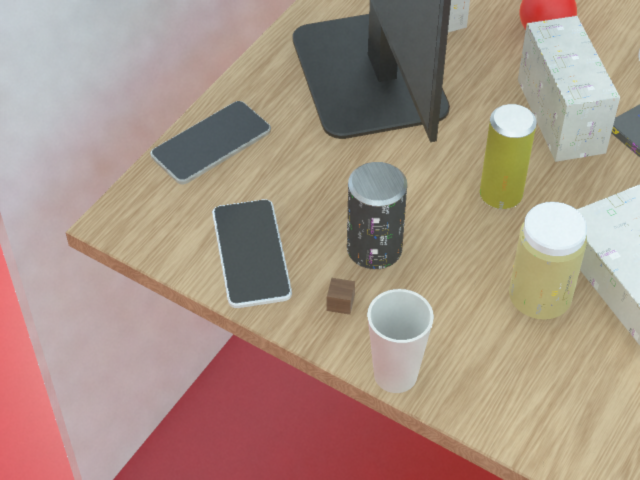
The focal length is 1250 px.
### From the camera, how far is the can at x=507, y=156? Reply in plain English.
I'd estimate 4.8 feet.

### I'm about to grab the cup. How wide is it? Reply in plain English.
Something like 0.2 feet.

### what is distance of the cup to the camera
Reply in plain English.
Depth: 4.4 feet.

